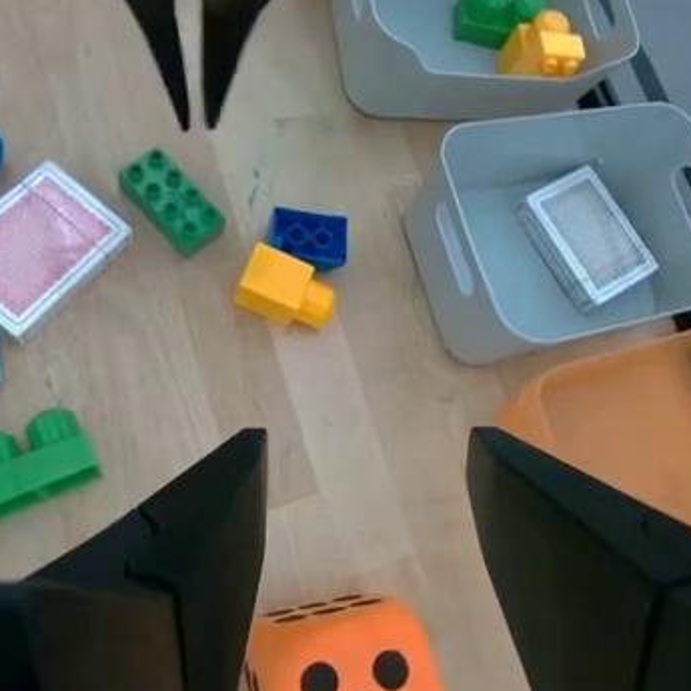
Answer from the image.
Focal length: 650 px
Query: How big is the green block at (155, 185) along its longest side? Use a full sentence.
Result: The actual length of the green block at (155, 185) is close to 2.5 inches.
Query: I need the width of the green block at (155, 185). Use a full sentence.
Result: From the image, the width of the green block at (155, 185) is estimated at 1.3 inches.
